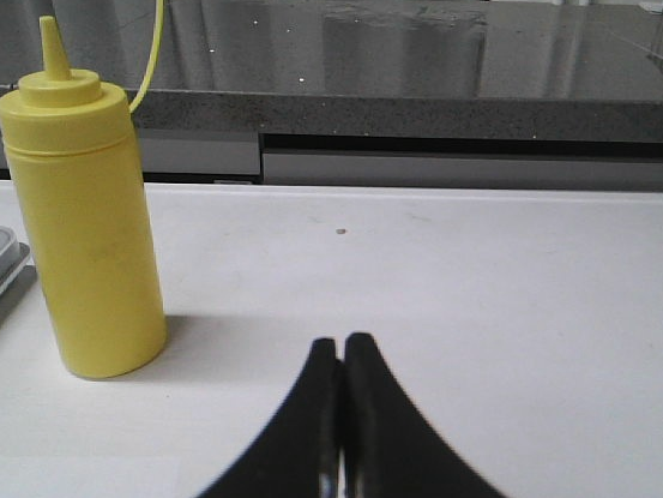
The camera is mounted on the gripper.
How much distance lies between the bottle at (85, 223) and the spot at (451, 201), point to point, in inches?
Answer: 14.0 in
How far from the camera would you say the spot at (451, 201) is, in inches?
Answer: 22.3 in
Which is at less depth: the spot at (188, 163) or the bottle at (85, 223)?
Answer: The bottle at (85, 223)
Quick one: depth of the spot at (431, 264), in inches?
Answer: 18.5 in
Is distance camera to the spot at (162, 373) smaller than 20 in? Reply YES or NO.
Answer: YES
What's the distance to the spot at (570, 490) from the camera position, in inches?
Answer: 11.7 in
Find the depth of the spot at (537, 263). (in inches)
Answer: 18.6 in
how far apart the spot at (570, 490) and the spot at (253, 341)
(in inches)
Answer: 7.9 in
